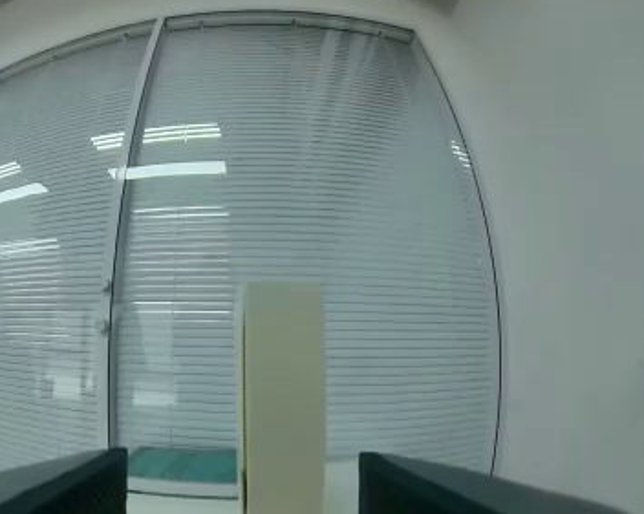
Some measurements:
Question: Does the spot at (x=59, y=513) lie farther from the camera than the spot at (x=28, y=86)? Return a boolean.
Answer: false

Question: Let me know the depth of the spot at (x=11, y=278). Measure in mm. Roughly is fine. Just the number.
Answer: 489

Question: From the camera's point of view, is the spot at (x=308, y=178) more than 1000 mm away? Return a boolean.
Answer: false

Question: Work out how far the spot at (x=434, y=189) is from the camera's viewpoint. Measure in mm. Roughly is fine. Just the number.
Answer: 879

Question: Give me the range from the camera to the spot at (x=423, y=249). Measure in mm. Roughly is fine. Just the number.
Answer: 802

Question: How far from the camera would you say the spot at (x=286, y=158) is? Measure in mm. Roughly is fine. Just the number.
Answer: 796

Question: Tell me how far it is between the spot at (x=286, y=158) and the spot at (x=28, y=86). Measure in mm. Roughly is fine. Just the number.
Answer: 1221

